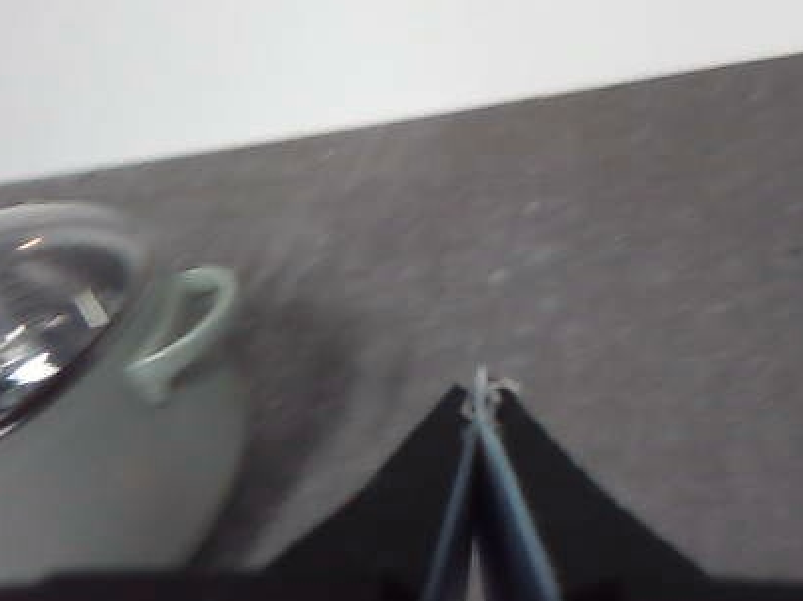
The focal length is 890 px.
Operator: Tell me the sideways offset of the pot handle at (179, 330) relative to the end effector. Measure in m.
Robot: 0.141m to the left
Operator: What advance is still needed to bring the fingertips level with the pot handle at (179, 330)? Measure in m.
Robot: 0.251m
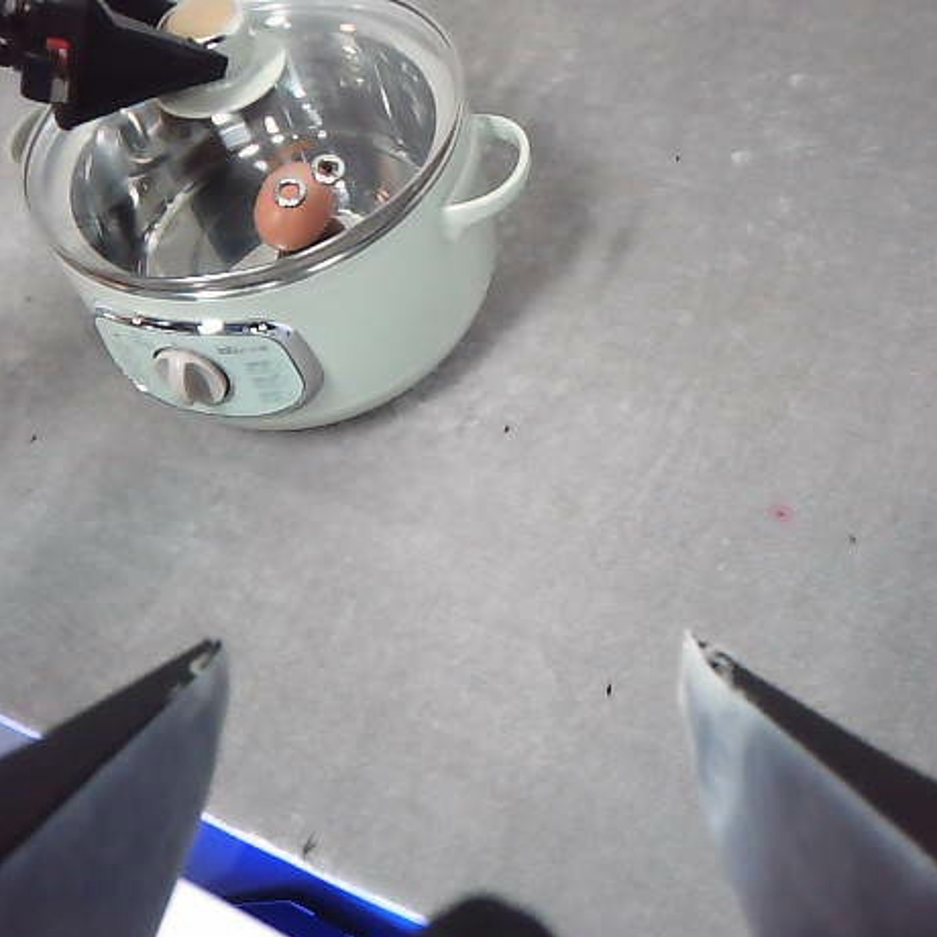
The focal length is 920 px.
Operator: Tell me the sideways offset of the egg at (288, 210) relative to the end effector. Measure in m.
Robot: 0.103m to the left
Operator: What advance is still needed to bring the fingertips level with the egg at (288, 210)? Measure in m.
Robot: 0.430m
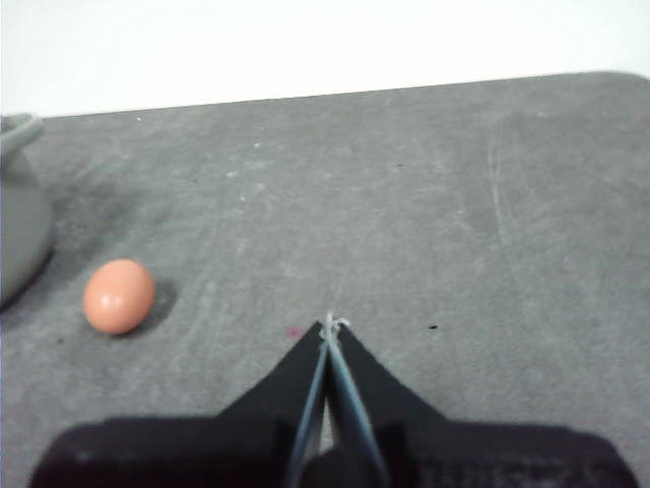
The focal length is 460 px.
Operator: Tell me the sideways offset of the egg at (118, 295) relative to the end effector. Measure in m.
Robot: 0.135m to the left
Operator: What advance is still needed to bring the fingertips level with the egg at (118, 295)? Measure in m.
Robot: 0.144m
